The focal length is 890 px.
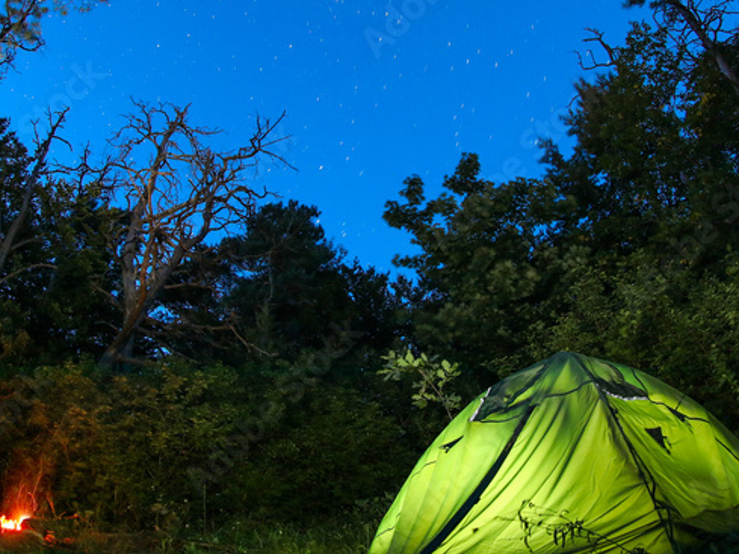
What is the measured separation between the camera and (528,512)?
592 cm

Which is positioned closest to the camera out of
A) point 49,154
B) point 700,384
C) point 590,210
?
point 700,384

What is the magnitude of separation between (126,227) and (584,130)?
952 cm

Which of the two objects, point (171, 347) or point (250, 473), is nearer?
point (250, 473)

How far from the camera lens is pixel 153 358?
1363 cm

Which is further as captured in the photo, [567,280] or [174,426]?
[567,280]

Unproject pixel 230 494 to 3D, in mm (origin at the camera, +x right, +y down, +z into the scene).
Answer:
(-1670, 2586, 10849)

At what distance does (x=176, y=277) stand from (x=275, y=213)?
32.0 ft

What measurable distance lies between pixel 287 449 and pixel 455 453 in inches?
200

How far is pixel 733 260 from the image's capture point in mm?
9938

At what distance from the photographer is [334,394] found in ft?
40.0

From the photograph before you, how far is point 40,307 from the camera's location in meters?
16.3

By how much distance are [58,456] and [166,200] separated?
337 centimetres

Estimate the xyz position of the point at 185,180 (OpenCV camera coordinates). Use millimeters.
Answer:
(-2332, -1226, 11134)

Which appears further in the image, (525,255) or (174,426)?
(525,255)

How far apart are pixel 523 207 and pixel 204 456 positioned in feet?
23.7

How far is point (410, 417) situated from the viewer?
12984mm

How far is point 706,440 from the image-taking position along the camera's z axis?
6658 millimetres

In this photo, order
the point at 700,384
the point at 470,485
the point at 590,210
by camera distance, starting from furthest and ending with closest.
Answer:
1. the point at 590,210
2. the point at 700,384
3. the point at 470,485

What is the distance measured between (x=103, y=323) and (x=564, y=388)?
45.6ft

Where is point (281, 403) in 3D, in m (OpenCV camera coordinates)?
(-1.13, 1.61, 11.56)

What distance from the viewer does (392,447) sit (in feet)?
39.2

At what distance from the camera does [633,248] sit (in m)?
14.5
